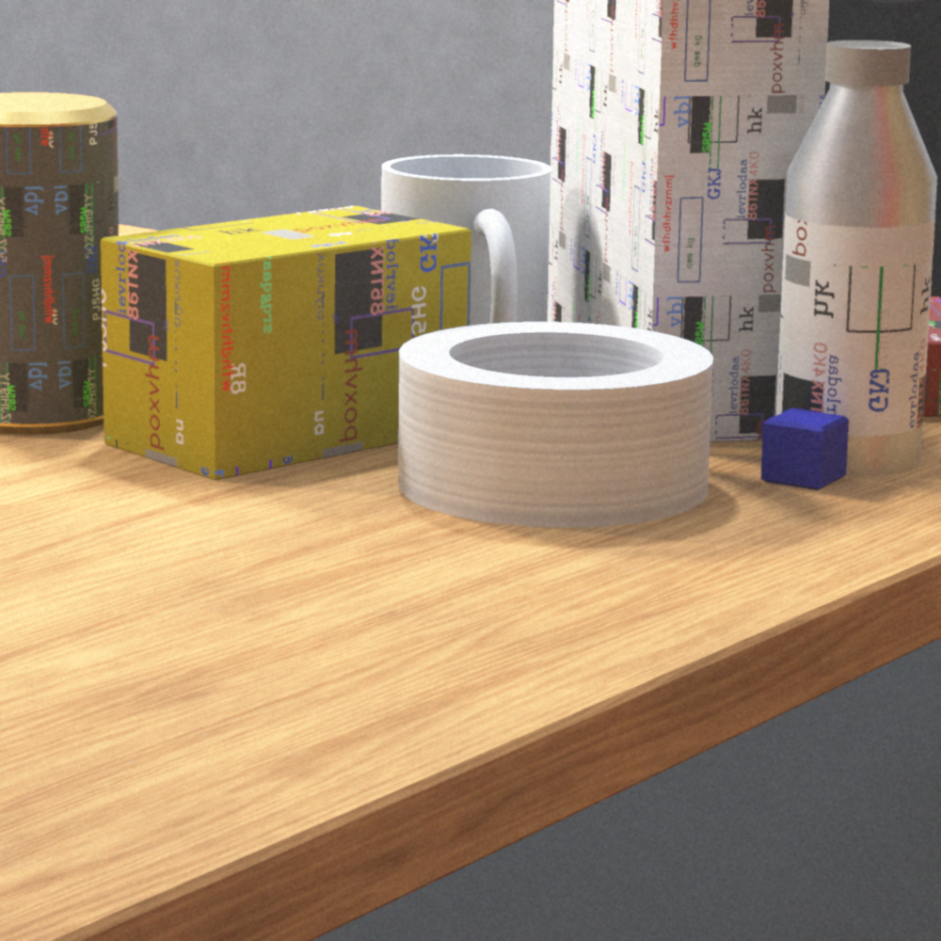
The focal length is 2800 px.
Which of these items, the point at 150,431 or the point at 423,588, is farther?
the point at 150,431

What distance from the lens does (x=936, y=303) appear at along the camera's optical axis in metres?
1.18

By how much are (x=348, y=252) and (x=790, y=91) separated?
0.572ft

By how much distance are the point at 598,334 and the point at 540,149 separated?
376.2cm

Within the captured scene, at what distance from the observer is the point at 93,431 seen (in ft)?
3.49

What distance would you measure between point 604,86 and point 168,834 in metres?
0.50

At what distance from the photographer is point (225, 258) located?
98.8 cm

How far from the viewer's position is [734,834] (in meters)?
2.48

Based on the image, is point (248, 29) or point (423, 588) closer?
point (423, 588)

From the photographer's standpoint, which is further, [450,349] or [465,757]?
[450,349]

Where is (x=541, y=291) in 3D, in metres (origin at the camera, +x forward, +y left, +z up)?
(1.132, -0.029, 0.073)

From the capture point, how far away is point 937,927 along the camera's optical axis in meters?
2.29

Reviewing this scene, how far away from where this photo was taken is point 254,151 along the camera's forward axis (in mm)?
4879

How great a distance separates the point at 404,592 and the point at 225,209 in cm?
410.0

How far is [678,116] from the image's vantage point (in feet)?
3.37

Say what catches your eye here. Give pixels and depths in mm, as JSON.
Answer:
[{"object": "block", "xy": [805, 449], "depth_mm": 995}, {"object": "box", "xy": [271, 334], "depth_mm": 1000}]

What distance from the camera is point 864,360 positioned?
1.01 meters

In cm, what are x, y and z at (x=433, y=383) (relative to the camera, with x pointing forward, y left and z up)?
(95.3, 1.3, 3.0)
